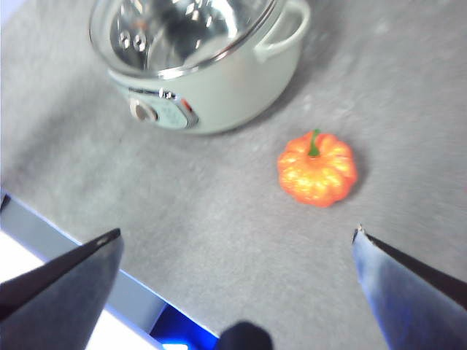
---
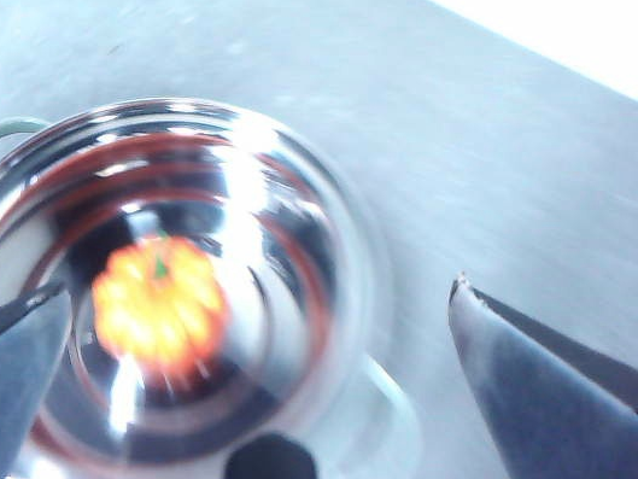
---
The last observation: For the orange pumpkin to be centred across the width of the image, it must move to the right.
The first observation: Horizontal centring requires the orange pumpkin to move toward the left.
